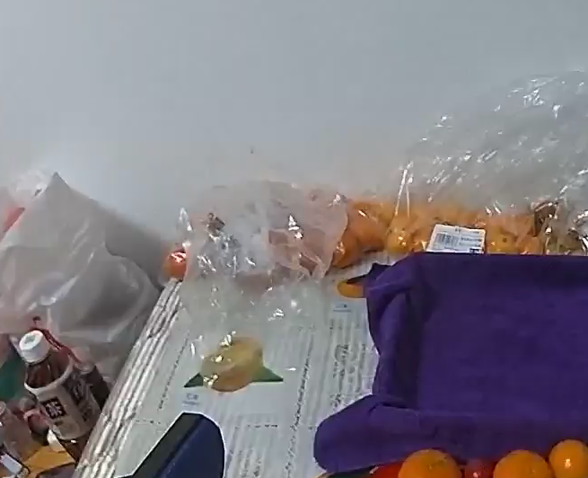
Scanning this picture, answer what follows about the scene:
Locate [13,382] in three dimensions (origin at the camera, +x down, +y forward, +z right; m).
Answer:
(0.191, 0.706, -0.419)

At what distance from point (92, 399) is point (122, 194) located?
0.944 feet

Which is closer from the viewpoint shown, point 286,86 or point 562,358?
point 562,358

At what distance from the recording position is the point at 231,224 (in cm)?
54.9

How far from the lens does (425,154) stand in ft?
1.930

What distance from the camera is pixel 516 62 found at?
1.834 feet

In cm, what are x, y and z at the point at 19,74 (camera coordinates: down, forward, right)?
(-22.1, 67.8, -39.6)

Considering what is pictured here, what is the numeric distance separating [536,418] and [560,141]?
13.67 inches

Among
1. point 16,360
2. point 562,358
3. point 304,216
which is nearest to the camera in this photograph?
point 562,358

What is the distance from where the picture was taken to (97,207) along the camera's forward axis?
0.752 metres

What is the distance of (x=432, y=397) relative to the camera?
405 mm

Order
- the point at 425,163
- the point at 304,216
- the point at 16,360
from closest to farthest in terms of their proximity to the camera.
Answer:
1. the point at 304,216
2. the point at 425,163
3. the point at 16,360

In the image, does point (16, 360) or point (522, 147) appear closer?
point (522, 147)

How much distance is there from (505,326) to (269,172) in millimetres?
348

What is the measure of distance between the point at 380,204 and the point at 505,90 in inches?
7.61

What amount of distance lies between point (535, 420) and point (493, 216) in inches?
11.03

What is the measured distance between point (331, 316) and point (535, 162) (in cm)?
28.0

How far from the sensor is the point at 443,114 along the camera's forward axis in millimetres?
603

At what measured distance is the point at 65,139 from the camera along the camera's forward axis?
711 mm

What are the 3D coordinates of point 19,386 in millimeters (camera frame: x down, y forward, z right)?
(198, 710, -411)

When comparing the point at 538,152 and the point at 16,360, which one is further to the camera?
the point at 16,360

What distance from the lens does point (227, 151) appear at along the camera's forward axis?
0.676m

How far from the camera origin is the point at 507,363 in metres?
0.420
